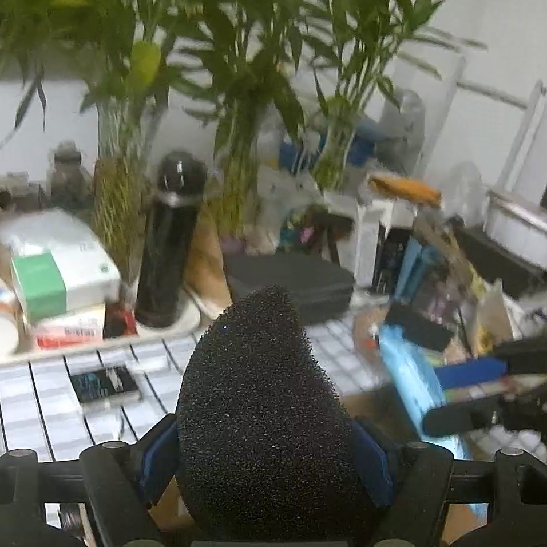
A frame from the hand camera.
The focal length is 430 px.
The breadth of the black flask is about 6.1 centimetres.
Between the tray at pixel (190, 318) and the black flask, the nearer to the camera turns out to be the black flask.
